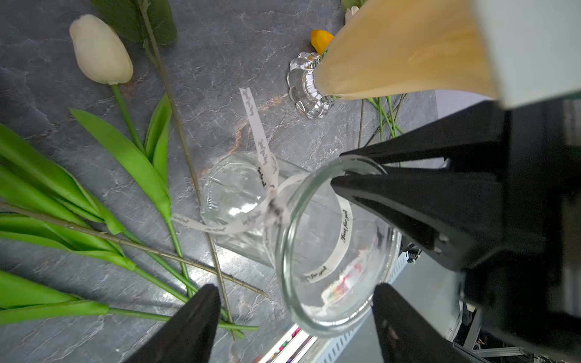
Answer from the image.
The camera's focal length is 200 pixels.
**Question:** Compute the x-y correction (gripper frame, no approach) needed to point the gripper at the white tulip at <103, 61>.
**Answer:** I'd say 14.9 centimeters left and 9.3 centimeters up.

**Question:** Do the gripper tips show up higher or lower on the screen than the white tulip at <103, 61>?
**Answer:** The gripper tips are lower in the picture.

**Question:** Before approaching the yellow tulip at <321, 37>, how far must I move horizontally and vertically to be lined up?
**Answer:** The offset is 4.3 centimeters right and 12.7 centimeters up.

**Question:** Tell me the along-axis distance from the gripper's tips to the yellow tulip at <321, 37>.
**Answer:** I'd say 29.2 centimeters.

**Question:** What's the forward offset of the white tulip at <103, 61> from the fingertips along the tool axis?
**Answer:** 12.1 centimeters more.

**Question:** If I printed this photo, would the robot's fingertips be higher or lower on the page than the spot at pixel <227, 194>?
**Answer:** In the photo, the robot's fingertips appear lower than the spot at pixel <227, 194>.

